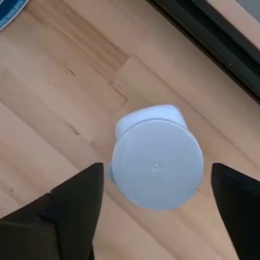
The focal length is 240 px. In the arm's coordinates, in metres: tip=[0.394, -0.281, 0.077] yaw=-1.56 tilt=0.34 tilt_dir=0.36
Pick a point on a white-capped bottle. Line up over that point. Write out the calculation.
White-capped bottle: at (156, 164)
Where the gripper would land: (161, 170)
Error right in the image: about -0.002 m
Error up in the image: about 0.005 m
Image right, in the arm's axes = (cos(yaw), sin(yaw)) = (cos(-1.56), sin(-1.56)) = (0.011, -1.000)
Image up, in the arm's axes = (-sin(yaw), cos(yaw)) = (1.000, 0.011)
Move = error right * image right + error up * image up = -0.002 * (0.011, -1.000) + 0.005 * (1.000, 0.011) = (0.005, 0.002) m
Target = tip + move = (0.394, -0.281) + (0.005, 0.002) = (0.399, -0.279) m
Length of the move = sqrt(0.005^2 + 0.002^2) = 0.005 m
Already lined up (within 0.02 m)? 0.005 < 0.02, so yes
